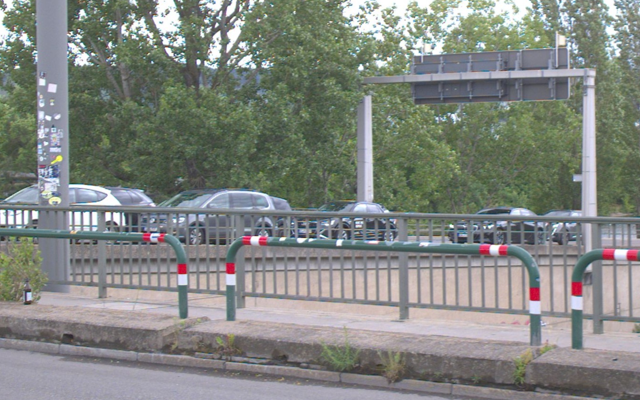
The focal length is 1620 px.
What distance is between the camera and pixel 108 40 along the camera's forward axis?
6477cm

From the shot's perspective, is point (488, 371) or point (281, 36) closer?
point (488, 371)

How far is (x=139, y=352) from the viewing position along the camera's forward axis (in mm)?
13423

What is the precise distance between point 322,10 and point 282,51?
2.28 m

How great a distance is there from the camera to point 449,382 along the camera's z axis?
11.3 meters

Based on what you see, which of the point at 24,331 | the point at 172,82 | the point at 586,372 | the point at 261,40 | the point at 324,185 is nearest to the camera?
the point at 586,372

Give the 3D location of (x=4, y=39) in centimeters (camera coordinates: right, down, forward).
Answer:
(-1286, -649, 6609)

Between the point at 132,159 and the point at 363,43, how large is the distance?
1035cm

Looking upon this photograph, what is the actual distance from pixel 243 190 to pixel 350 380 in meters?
52.0

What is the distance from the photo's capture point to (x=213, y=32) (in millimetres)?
62990

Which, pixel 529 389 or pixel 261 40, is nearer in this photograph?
pixel 529 389

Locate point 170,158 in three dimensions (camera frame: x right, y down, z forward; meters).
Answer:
(-6.09, -1.69, 66.13)

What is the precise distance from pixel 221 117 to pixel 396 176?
681 inches

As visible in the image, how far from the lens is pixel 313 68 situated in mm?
63257

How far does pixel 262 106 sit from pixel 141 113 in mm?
4931

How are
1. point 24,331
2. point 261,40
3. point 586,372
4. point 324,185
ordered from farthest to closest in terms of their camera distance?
point 324,185
point 261,40
point 24,331
point 586,372

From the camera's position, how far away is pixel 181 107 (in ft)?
199

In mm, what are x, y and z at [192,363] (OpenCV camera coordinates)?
(-1020, 1303, 13024)

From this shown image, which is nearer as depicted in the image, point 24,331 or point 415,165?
point 24,331

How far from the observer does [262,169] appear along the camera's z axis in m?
62.6

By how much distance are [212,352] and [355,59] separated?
173ft

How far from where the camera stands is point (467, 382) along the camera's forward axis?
1122 centimetres

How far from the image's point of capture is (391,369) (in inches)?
461
